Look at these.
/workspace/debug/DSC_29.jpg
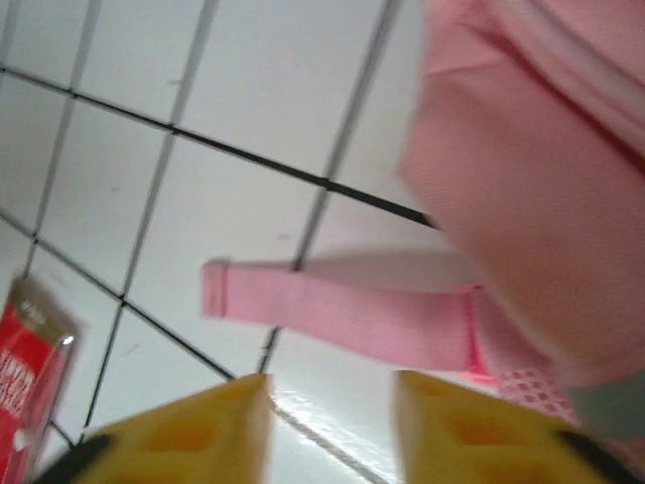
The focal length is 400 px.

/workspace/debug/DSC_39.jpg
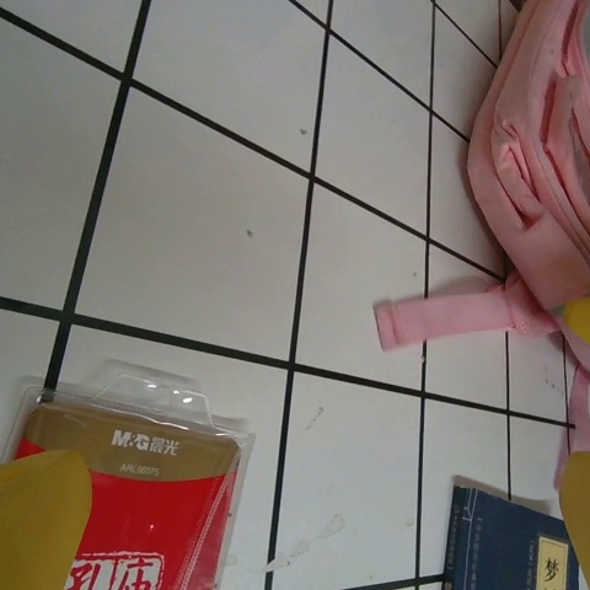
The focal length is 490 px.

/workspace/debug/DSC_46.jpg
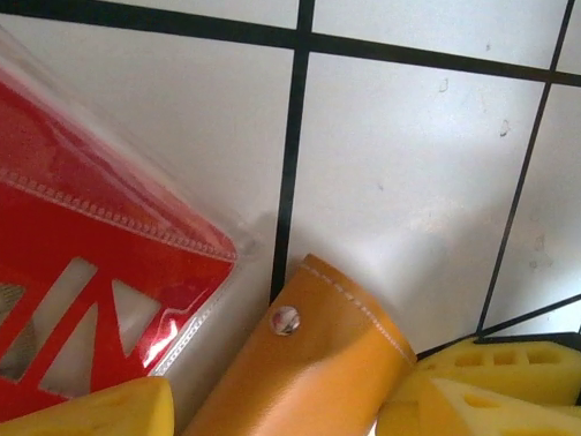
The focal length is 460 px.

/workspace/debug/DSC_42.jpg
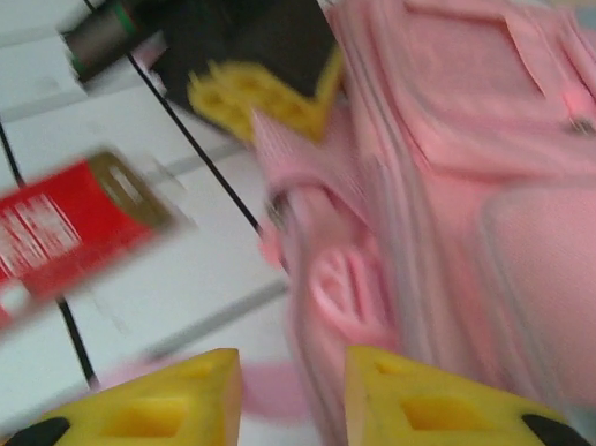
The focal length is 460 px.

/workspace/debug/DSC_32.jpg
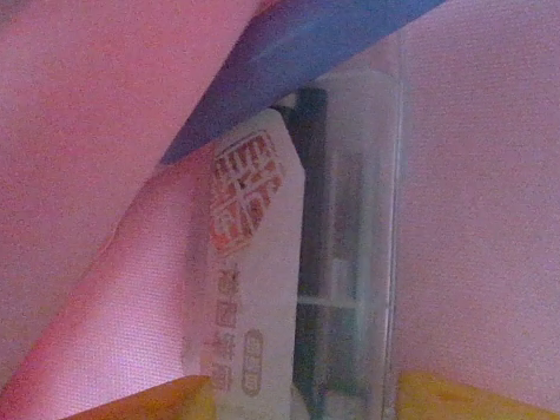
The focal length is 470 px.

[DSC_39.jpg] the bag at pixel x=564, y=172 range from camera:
355mm
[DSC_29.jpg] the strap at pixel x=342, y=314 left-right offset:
6mm to the right
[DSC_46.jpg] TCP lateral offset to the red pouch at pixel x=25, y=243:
45mm to the left
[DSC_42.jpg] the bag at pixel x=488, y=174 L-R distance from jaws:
87mm to the right
